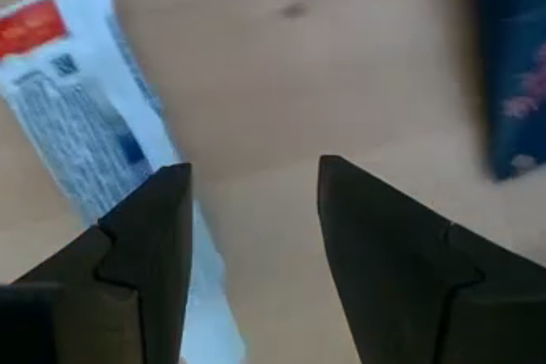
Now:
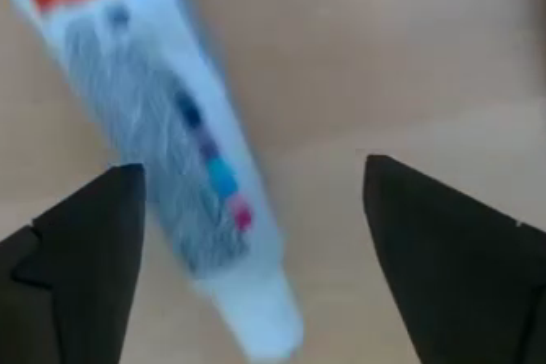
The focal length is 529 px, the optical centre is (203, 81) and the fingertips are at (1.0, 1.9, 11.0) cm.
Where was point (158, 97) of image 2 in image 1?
[103, 135]
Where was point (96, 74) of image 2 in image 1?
[46, 115]
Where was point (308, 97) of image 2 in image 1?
[244, 129]
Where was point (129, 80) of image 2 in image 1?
[76, 120]
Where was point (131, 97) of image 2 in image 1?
[78, 136]
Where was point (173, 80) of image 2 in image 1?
[116, 119]
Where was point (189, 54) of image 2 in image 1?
[130, 94]
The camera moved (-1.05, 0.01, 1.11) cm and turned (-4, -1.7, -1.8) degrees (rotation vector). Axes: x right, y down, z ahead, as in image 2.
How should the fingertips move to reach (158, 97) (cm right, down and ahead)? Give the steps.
Same point in image 1: (103, 135)
Lens distortion: small
With the camera's turn undone = (103, 135) rotated by (4, 1.7, 1.8) degrees = (119, 95)
Disparity in x = 119 - 158 = -39 px
Pixels from centre = 119 - 203 = -84 px
Depth = (focal length * move right - pixels from centre * move ahead) / disparity = (529 * (-1.05) - (-84) * 1.11) / (-39) = (-555.45 - (-93.24)) / (-39) = -462.21 / (-39) = 11.9 cm
Right of the camera = (x - centre x) * depth / focal length = (158 - 203) * 11.9 / 529 = -1.0 cm
Down from the camera = (y - centre y) * depth / focal length = (97 - 81) * 11.9 / 529 = 0.4 cm
Offset = (right, down, depth) - fingertips = (-1.0, 0.4, 11.9) - (1.0, 1.9, 11.0) = (-2.0, -1.5, 0.9) cm
Would closing now pinch that exact spot? maybe
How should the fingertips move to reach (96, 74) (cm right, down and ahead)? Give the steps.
Same point in image 1: (46, 115)
Lens distortion: small
With the camera's turn undone = (46, 115) rotated by (4, 1.7, 1.8) degrees = (63, 73)
Disparity in x = 63 - 96 = -33 px
Pixels from centre = 63 - 203 = -140 px
Depth = (focal length * move right - pixels from centre * move ahead) / disparity = (529 * (-1.05) - (-140) * 1.11) / (-33) = (-555.45 - (-155.4)) / (-33) = -400.05 / (-33) = 12.1 cm
Right of the camera = (x - centre x) * depth / focal length = (96 - 203) * 12.1 / 529 = -2.4 cm
Down from the camera = (y - centre y) * depth / focal length = (74 - 81) * 12.1 / 529 = -0.2 cm
Offset = (right, down, depth) - fingertips = (-2.4, -0.2, 12.1) - (1.0, 1.9, 11.0) = (-3.4, -2.1, 1.1) cm
Would closing now pinch that exact spot? no
